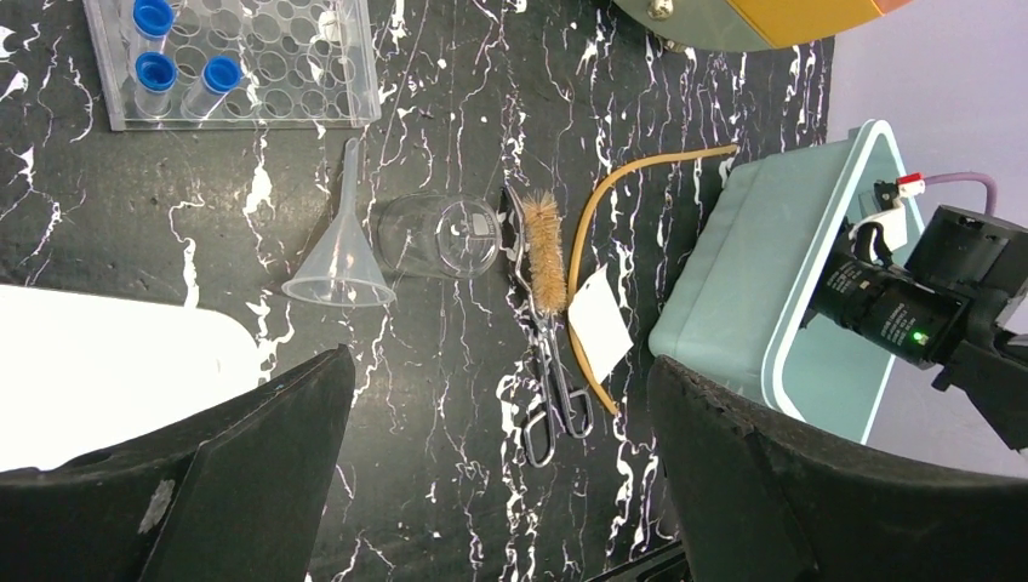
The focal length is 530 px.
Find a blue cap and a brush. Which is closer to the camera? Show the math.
Blue cap: pixel (155, 67), depth: about 20.4 cm
Brush: pixel (541, 205), depth: about 38.5 cm
Comparison: 20.4 < 38.5
Closer to the camera: blue cap
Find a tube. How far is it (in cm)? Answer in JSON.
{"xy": [220, 79], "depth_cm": 22.0}
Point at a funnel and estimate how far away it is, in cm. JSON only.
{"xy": [337, 279], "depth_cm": 30.9}
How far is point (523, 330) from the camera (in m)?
0.43
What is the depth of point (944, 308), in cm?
38.8
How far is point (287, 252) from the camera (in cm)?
31.7
